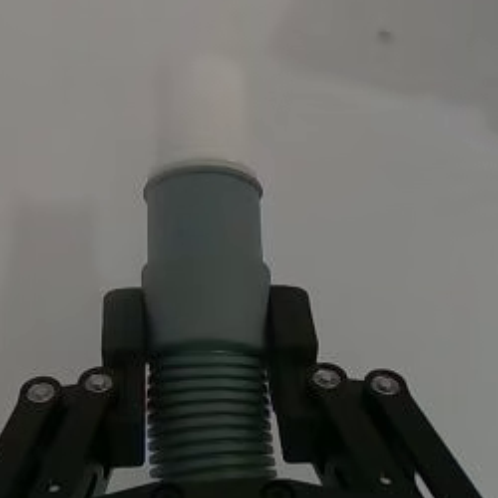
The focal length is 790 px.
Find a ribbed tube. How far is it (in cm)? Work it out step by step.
Location: (208, 397)
Edge pixels: (150, 417), (268, 413)
Size in the image = √((268 − 150)² + (417 − 413)²) = 118 px
Actual size ≈ 2.2 cm
Depth = focal length × actual size / size in the image = 790 × 2.2 / 118 = 14.7 cm
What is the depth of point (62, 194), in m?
0.256
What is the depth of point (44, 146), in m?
0.263
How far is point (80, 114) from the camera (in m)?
0.269
